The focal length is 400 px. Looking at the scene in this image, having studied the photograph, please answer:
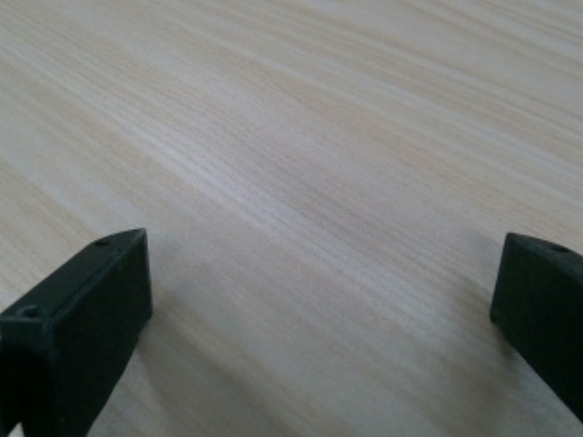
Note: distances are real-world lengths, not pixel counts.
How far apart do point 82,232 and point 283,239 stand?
0.06 metres

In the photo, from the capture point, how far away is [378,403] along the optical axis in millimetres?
91

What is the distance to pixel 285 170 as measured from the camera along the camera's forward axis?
121mm

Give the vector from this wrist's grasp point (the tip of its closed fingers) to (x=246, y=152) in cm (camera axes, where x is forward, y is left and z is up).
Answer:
(1.1, 2.0, 2.7)

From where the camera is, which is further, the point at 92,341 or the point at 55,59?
the point at 55,59

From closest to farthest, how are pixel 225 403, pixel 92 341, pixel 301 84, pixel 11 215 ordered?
1. pixel 92 341
2. pixel 225 403
3. pixel 11 215
4. pixel 301 84

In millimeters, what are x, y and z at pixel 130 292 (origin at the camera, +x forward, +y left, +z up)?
(75, 31, -14)

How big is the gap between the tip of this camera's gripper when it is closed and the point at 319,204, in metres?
0.01

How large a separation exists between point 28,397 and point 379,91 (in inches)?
5.00

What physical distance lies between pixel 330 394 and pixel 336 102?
0.09 m

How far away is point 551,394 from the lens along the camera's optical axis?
0.09 m

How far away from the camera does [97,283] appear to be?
62 mm

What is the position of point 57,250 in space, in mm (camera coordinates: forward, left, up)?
(107, 64, -9)

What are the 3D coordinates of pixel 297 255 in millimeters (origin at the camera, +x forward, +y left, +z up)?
(108, -2, -10)

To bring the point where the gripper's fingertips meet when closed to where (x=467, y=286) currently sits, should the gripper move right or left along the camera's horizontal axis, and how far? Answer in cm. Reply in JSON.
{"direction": "right", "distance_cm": 4.0}

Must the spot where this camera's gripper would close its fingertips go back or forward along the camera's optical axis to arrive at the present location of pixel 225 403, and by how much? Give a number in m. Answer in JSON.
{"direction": "back", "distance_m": 0.023}

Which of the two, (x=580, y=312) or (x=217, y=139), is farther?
(x=217, y=139)

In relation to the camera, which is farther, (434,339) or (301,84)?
(301,84)

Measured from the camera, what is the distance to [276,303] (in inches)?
3.99

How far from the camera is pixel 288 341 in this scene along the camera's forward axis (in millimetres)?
97

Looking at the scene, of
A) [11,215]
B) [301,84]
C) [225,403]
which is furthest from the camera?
[301,84]

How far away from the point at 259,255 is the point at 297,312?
0.060 ft

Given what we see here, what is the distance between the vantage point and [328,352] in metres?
0.10

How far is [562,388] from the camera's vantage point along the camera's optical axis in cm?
7.1

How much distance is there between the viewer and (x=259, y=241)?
0.11 meters
